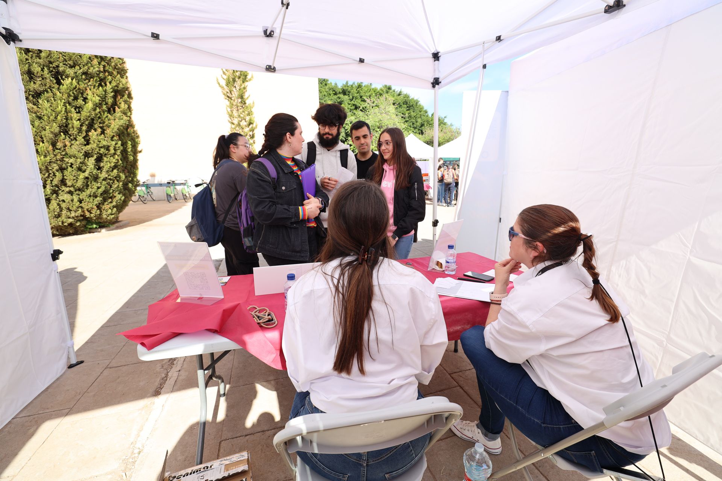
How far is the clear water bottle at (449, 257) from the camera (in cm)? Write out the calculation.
Opposite edges: (452, 244), (449, 274)
Physical span parallel to the image plane ≈ 19.5 cm
Span in pixels = √((452 - 449)² + (274 - 244)²) = 30 px
Focal length ≈ 320 px
Distance from the camera = focal length × physical span / span in pixels = 320 × 19.5 / 30 = 208.0 cm
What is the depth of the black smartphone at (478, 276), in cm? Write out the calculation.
Opposite edges: (464, 273), (493, 279)
Physical span parallel to the image plane ≈ 18.1 cm
Span in pixels = √((493 - 464)² + (279 - 273)²) = 30 px
Distance from the camera = focal length × physical span / span in pixels = 320 × 18.1 / 30 = 193.1 cm
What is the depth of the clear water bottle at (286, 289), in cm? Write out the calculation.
Opposite edges: (294, 273), (285, 307)
Physical span parallel to the image plane ≈ 18.2 cm
Span in pixels = √((294 - 285)² + (307 - 273)²) = 35 px
Distance from the camera = focal length × physical span / span in pixels = 320 × 18.2 / 35 = 166.4 cm
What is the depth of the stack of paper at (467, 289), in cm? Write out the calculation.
Opposite edges: (433, 283), (491, 292)
Physical span parallel to the image plane ≈ 32.5 cm
Span in pixels = √((491 - 433)² + (292 - 283)²) = 59 px
Distance from the camera = focal length × physical span / span in pixels = 320 × 32.5 / 59 = 176.3 cm
